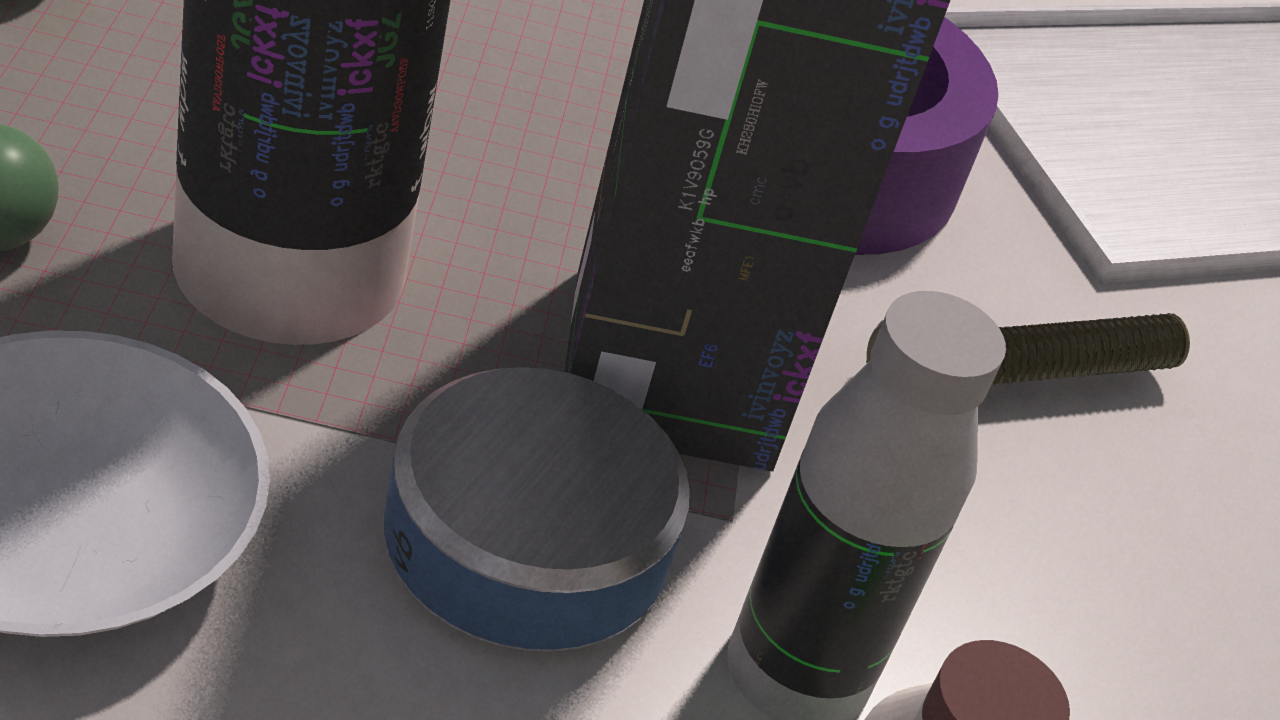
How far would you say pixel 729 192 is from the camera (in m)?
0.51

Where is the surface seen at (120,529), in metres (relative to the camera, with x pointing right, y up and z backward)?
(-0.145, -0.047, -0.515)

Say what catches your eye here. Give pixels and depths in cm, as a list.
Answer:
- bottle [867,513]: 46.0 cm

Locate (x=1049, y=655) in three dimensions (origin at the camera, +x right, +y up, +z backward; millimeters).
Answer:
(124, -89, -558)

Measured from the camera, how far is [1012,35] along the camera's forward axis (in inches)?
31.93

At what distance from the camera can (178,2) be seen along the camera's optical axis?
70.5cm

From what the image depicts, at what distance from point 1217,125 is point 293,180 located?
17.04 inches

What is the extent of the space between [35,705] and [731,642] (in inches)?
7.47

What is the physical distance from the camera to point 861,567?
472 mm

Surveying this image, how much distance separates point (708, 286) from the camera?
0.54 metres

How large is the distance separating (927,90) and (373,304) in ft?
0.80

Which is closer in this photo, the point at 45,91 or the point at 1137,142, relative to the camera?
the point at 45,91

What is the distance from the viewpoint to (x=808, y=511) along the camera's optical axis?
18.65 inches

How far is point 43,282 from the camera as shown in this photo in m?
0.58

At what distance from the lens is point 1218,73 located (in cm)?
82.4

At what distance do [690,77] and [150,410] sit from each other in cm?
18.7

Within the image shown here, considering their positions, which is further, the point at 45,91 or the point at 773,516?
the point at 45,91

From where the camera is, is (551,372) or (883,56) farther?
(551,372)
